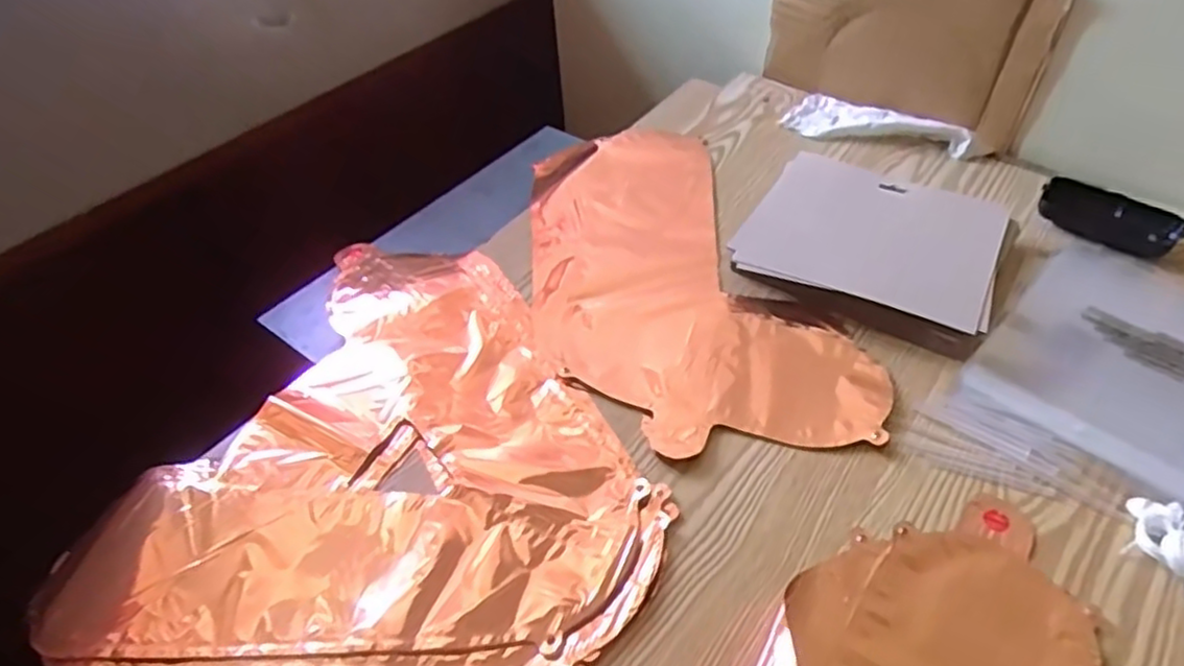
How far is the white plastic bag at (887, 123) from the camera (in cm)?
76.3
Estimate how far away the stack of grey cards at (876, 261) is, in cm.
62.1
